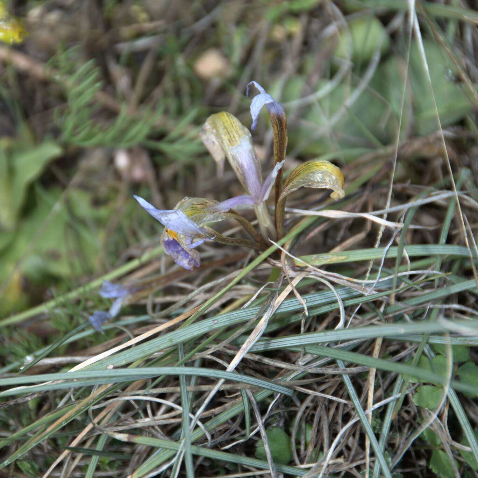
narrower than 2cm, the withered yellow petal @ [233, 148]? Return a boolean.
True
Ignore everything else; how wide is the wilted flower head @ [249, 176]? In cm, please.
2.8
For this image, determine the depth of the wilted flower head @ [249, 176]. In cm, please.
12.8
